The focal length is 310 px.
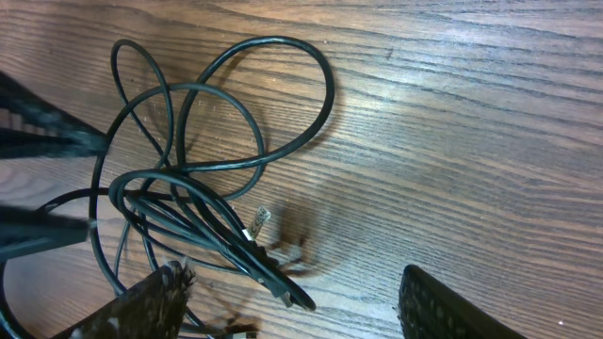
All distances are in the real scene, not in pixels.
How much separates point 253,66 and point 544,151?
0.16m

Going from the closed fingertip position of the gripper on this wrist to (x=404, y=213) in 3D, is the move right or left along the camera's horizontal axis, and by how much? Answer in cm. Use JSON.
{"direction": "right", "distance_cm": 6.0}

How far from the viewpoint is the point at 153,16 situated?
21.6 centimetres

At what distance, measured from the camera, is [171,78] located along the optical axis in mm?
218

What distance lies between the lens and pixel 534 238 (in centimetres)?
15.2

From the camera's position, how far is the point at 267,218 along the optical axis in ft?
0.66

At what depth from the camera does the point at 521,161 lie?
0.15 m

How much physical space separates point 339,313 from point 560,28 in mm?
192

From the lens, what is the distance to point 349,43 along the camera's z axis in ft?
0.56

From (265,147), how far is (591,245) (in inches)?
6.98

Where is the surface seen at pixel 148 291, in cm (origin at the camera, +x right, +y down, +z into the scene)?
(-3.6, 2.9, 7.2)

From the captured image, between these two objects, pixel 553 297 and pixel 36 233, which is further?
pixel 553 297

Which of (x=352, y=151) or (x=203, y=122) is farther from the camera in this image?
(x=203, y=122)

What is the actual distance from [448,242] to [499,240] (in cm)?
2.4

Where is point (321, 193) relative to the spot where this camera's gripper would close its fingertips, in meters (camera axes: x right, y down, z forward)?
(0.014, -0.019, 0.095)

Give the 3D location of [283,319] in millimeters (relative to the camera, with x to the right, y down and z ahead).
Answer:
(-11, 107, 215)

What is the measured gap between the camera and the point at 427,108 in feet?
0.53

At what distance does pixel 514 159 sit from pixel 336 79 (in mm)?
101

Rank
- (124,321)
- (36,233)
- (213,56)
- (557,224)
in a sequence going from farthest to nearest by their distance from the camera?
1. (213,56)
2. (557,224)
3. (36,233)
4. (124,321)

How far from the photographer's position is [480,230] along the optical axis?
0.16 meters

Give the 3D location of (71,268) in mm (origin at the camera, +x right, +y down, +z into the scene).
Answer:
(-224, 99, 298)

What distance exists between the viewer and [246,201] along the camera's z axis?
21.1 centimetres

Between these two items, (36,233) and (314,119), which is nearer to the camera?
(36,233)

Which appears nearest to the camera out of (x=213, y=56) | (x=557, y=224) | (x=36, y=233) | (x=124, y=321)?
(x=124, y=321)

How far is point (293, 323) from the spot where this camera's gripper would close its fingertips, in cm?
13.9

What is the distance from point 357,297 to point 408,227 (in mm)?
57

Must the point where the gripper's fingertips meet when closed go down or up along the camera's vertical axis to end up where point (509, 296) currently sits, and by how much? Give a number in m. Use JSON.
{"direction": "down", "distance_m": 0.033}
